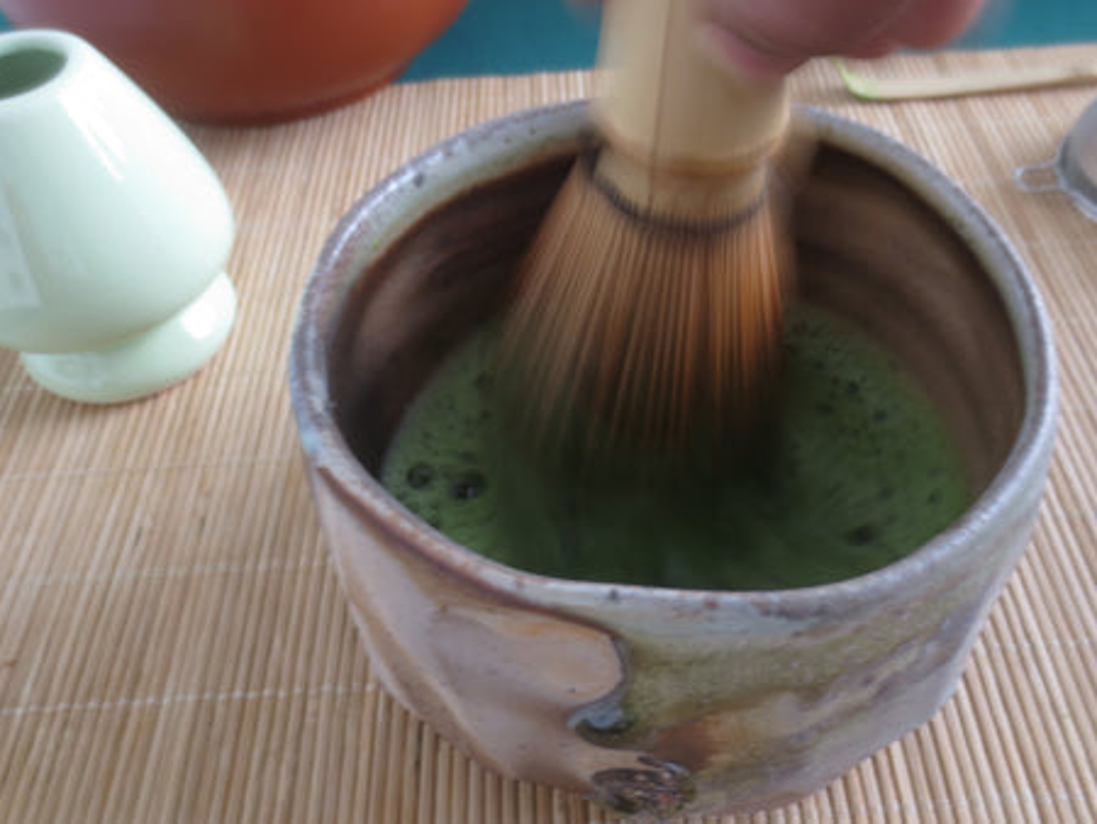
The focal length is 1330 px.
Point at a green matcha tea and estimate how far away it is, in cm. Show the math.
Pixel: (715, 518)
Endpoints: (388, 488), (964, 474)
Apparent span = sqrt((964 - 388)^2 + (488 - 474)^2) = 576 px
Real span ≈ 10.1 cm
Depth = focal length * real span / apparent span = 1330 * 10.1 / 576 = 23.3 cm
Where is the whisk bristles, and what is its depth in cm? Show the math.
Pixel: (647, 323)
Endpoints: (513, 381), (791, 262)
Apparent span = sqrt((791 - 513)^2 + (381 - 262)^2) = 302 px
Real span ≈ 4.9 cm
Depth = focal length * real span / apparent span = 1330 * 4.9 / 302 = 21.6 cm
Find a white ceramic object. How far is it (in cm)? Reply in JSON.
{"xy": [71, 215], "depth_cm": 24.7}
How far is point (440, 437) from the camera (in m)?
0.240
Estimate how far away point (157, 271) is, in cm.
26.0
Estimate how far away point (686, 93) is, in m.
0.169
